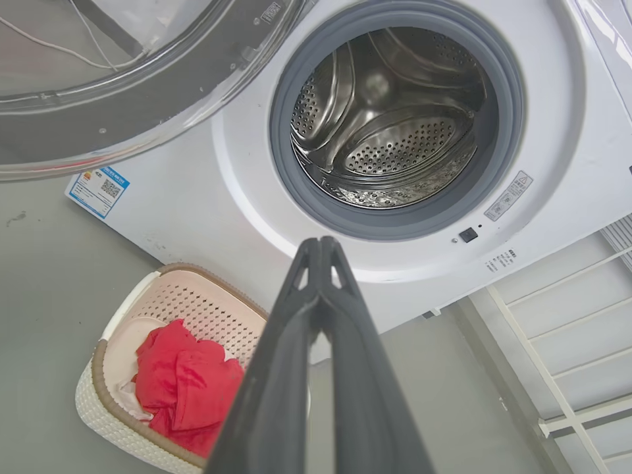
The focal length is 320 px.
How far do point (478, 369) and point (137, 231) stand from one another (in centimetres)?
166.8

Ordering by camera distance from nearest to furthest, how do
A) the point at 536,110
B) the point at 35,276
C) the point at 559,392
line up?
the point at 536,110, the point at 35,276, the point at 559,392

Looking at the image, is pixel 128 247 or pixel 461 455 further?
pixel 461 455

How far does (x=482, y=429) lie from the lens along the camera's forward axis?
1.286 meters

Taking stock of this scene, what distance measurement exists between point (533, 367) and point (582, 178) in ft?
6.903

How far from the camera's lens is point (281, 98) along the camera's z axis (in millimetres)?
431

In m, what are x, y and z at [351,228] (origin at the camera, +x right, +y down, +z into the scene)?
(0.060, -0.015, 0.545)

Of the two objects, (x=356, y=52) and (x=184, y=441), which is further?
(x=356, y=52)

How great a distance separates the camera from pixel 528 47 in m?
0.361

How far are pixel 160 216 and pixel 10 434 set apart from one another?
0.341 meters

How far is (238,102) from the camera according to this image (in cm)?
44.2

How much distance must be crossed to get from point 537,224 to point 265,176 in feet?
1.392

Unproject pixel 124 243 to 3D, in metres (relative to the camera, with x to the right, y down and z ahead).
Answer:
(-0.365, 0.013, 0.619)

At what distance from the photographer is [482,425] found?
1.306 metres

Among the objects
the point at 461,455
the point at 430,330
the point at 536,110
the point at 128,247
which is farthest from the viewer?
the point at 430,330

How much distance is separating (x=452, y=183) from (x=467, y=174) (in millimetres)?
27

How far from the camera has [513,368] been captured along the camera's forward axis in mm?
2054

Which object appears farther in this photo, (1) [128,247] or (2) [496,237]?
(1) [128,247]

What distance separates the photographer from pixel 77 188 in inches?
21.34

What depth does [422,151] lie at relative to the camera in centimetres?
80.1

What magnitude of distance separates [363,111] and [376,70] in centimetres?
9.8

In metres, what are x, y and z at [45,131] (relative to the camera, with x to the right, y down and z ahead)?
(-0.212, -0.082, 0.249)

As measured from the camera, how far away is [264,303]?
646 mm
